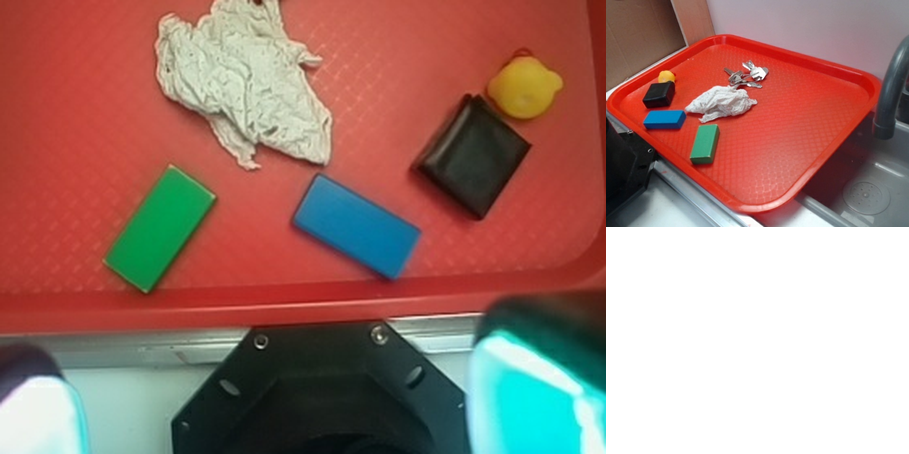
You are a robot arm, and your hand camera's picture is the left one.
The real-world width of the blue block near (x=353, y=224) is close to 1.2 in.
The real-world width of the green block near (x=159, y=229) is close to 1.2 in.
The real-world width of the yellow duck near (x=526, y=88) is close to 1.3 in.
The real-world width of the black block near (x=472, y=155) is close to 1.7 in.
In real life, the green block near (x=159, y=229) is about 2.4 in long.
